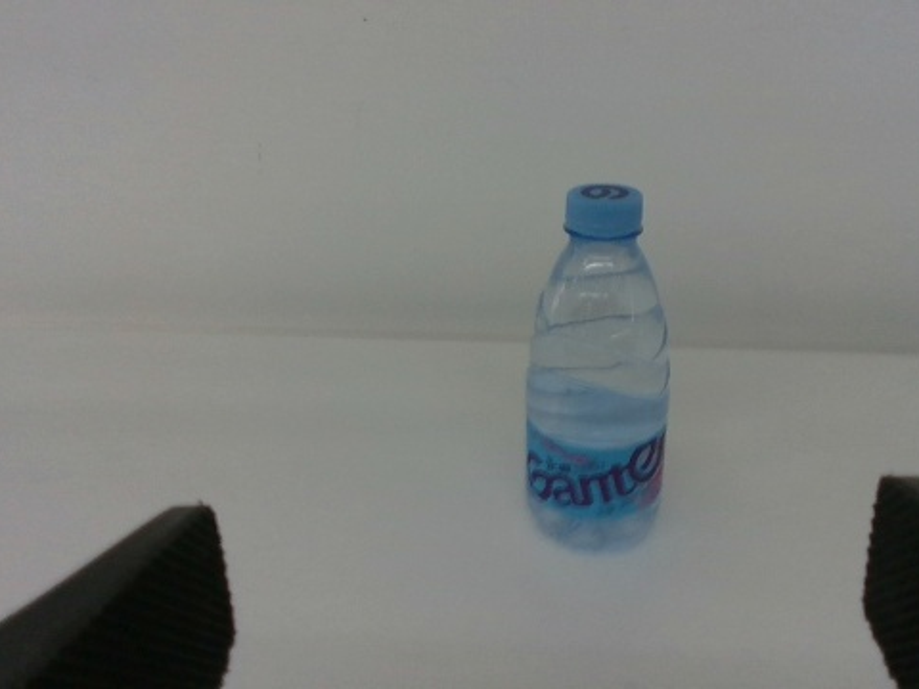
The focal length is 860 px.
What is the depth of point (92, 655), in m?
0.09
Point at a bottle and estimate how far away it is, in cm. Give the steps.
Location: (600, 360)
Endpoints: (597, 184), (597, 548)
Span in the image = 548 - 184 = 364 px
Real span: about 16.2 cm
Distance = focal length * real span / span in the image = 860 * 16.2 / 364 = 38.3 cm
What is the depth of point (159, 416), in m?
0.52
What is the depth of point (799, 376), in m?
0.56
